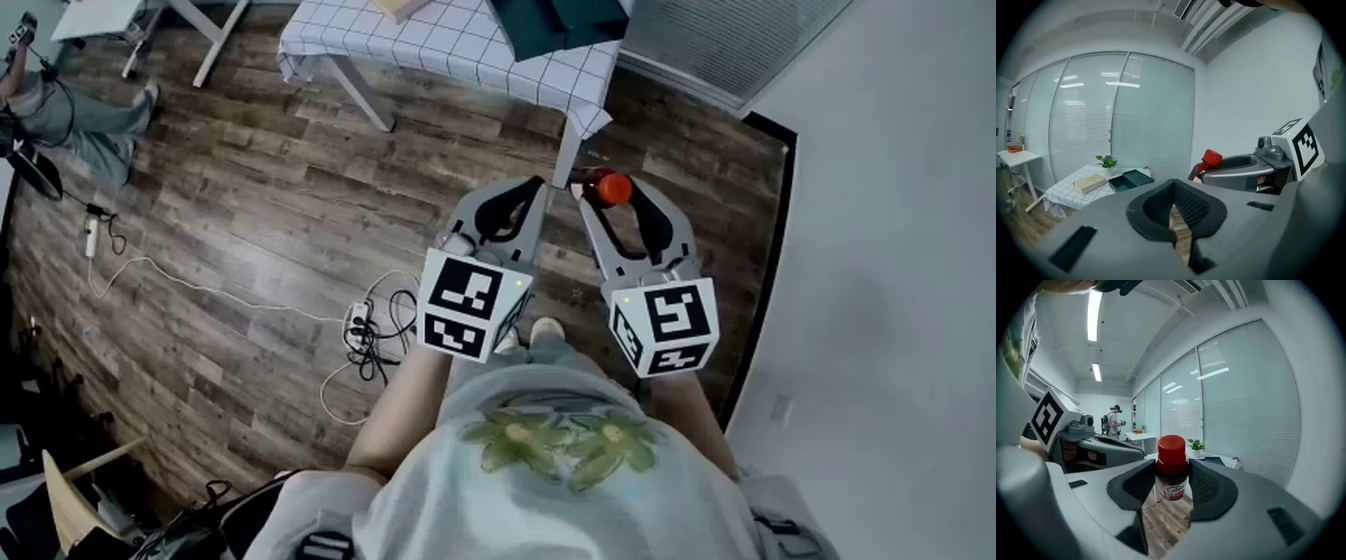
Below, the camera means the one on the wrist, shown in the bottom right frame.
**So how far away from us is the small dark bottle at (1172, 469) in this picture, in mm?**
approx. 95 millimeters

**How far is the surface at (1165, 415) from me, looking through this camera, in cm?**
approx. 180.3 centimeters

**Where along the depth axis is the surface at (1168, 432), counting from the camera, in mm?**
approx. 1712 millimeters

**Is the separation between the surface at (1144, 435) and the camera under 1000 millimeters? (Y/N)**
N

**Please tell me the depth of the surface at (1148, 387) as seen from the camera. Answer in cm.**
approx. 262.0 centimeters

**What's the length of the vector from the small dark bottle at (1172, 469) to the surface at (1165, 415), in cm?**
approx. 171.9 centimeters

